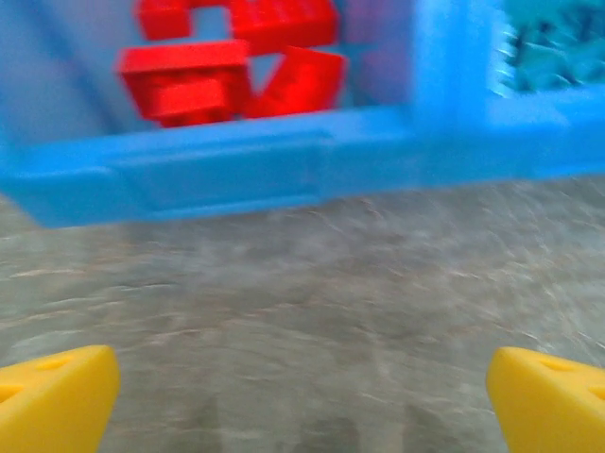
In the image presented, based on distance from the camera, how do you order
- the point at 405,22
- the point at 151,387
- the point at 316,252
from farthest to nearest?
the point at 316,252 > the point at 151,387 > the point at 405,22

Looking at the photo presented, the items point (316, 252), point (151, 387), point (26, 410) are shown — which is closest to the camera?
point (26, 410)

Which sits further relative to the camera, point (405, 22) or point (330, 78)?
point (330, 78)

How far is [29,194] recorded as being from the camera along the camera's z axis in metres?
0.125

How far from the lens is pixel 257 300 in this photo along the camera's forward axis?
0.152 metres

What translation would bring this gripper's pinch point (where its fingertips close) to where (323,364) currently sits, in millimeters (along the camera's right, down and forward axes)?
(8, 16, 44)

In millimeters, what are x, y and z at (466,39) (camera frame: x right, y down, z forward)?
(50, -56, 109)

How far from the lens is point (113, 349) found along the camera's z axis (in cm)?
14.4

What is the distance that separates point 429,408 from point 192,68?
0.177 m

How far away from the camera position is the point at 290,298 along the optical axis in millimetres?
152

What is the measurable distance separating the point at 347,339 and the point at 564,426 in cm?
8.0

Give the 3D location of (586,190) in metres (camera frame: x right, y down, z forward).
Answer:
(0.136, -0.018, 0.174)

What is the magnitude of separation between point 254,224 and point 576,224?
0.144 m

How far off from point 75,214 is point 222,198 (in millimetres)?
55

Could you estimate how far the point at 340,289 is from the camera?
0.153 metres

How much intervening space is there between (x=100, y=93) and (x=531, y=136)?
0.196 m

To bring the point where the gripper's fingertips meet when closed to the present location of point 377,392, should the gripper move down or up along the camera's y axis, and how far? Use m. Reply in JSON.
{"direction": "down", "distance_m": 0.024}

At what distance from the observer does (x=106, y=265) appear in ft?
0.537

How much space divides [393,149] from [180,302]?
0.338 ft

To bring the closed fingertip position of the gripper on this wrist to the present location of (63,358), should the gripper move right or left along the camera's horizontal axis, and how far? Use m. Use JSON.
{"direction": "left", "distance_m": 0.054}

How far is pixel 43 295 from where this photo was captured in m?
0.157

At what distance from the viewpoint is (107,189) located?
0.127 meters

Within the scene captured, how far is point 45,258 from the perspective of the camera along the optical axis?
16.7cm

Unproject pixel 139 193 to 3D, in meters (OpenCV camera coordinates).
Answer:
(-0.057, -0.012, 0.132)

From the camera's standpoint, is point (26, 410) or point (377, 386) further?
point (377, 386)

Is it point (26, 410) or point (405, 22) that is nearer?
point (26, 410)

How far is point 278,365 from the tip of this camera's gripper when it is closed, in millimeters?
49
